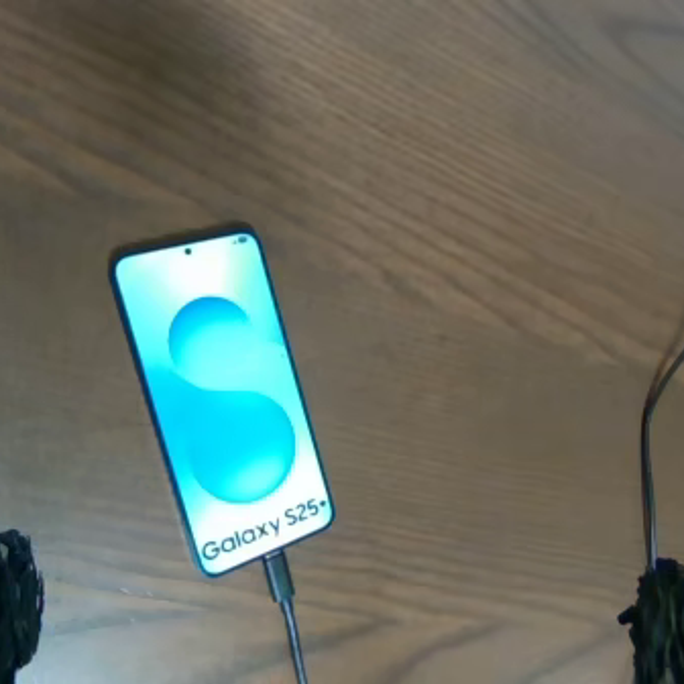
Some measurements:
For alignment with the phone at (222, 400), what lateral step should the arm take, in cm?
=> 5.4 cm to the left
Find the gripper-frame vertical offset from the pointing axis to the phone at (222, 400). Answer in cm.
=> 8.0 cm down
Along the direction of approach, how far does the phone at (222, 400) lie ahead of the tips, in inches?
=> 8.1 in
